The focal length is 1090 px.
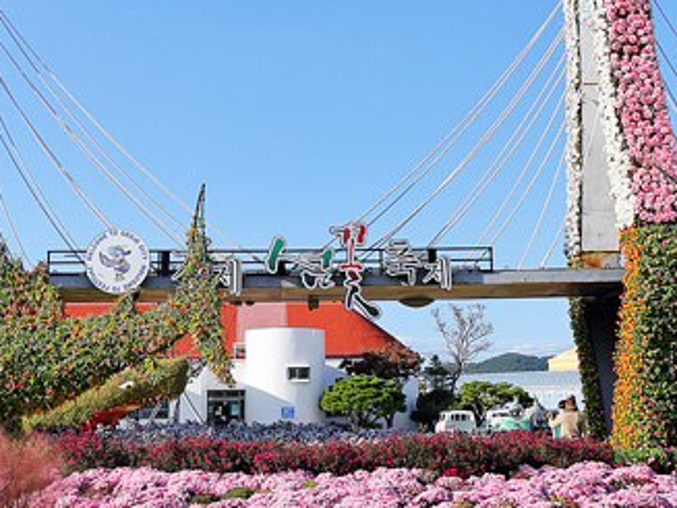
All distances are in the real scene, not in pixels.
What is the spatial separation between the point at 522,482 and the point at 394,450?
2.05 meters

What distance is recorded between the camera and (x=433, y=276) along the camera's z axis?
1895 centimetres

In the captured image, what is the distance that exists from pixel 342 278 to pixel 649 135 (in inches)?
220

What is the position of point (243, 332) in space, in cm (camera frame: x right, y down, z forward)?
(-315, 258, 3583)

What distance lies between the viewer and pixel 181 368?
15.2 meters

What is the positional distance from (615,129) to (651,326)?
3.34 m

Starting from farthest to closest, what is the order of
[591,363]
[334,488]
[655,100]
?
[591,363] → [655,100] → [334,488]

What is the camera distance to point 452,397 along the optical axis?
37103 millimetres

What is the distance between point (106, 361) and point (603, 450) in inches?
366

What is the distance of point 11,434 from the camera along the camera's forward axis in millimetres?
8358

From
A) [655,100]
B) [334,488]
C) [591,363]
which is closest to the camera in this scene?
[334,488]

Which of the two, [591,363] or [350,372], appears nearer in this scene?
[591,363]

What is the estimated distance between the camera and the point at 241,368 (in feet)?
111

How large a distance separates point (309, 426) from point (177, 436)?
2.99 meters

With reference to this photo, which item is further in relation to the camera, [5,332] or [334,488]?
[334,488]

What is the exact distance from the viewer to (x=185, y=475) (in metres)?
13.4

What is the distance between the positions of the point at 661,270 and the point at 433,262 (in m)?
3.91

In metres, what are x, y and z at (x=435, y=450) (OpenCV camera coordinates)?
(1.28, 2.61, 14.67)

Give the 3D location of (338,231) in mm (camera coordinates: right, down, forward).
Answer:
(-9, -408, 19206)

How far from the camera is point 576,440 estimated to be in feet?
53.0

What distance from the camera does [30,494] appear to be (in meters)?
7.61

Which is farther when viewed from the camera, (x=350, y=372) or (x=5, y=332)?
(x=350, y=372)

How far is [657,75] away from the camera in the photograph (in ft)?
58.7
